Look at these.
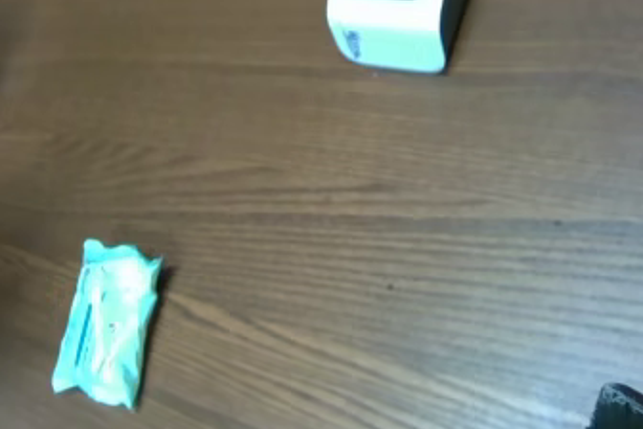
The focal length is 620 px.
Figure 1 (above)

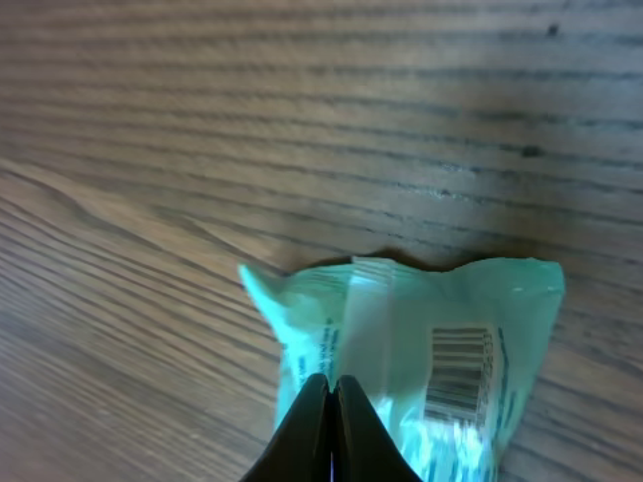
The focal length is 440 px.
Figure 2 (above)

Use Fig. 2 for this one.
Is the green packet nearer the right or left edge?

Right

